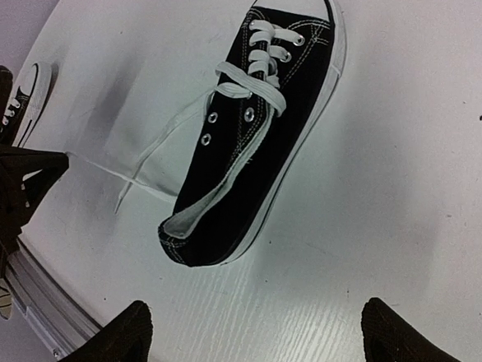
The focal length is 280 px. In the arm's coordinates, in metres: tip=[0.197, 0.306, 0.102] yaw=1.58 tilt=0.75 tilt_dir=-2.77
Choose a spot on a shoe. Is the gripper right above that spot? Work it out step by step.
Shoe: at (212, 229)
Going straight down, the gripper lands at: (306, 276)
Error right in the picture ~ -0.053 m
Error up in the picture ~ 0.033 m
Picture right, in the arm's axes = (cos(yaw), sin(yaw)) = (cos(1.58), sin(1.58)) = (-0.009, 1.000)
Picture up, in the arm's axes = (-sin(yaw), cos(yaw)) = (-1.000, -0.009)
Move = error right * picture right + error up * picture up = -0.053 * (-0.009, 1.000) + 0.033 * (-1.000, -0.009) = (-0.033, -0.053) m
Goal = tip + move = (0.197, 0.306) + (-0.033, -0.053) = (0.164, 0.253) m
Length of the move = sqrt((-0.033)**2 + (-0.053)**2) = 0.062 m
Lined up (within 0.02 m)? 0.062 >= 0.02, so no
